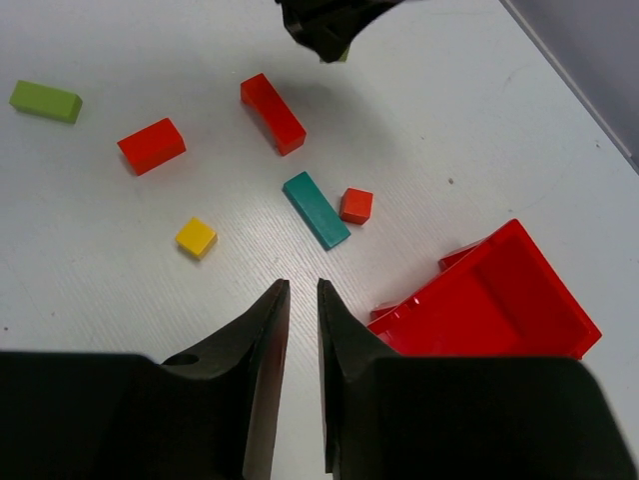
If the teal bar at column 301, row 189 and the yellow cube at column 196, row 237 exchange spots in this image, where does the teal bar at column 301, row 189 sit relative to the yellow cube at column 196, row 237, left or right?
Answer: left
If you stood in front of the camera facing into its lens, which hand would be on the side of the lime bar at column 34, row 99: left or right?
Answer: right
In a selfie-style mirrored version of this photo, is the lime bar at column 34, row 99 on the left side?
Answer: no
Which direction, right or left as seen in the image, should the yellow cube at column 196, row 237 be nudged to get it farther from the teal bar at column 301, row 189?
Answer: left
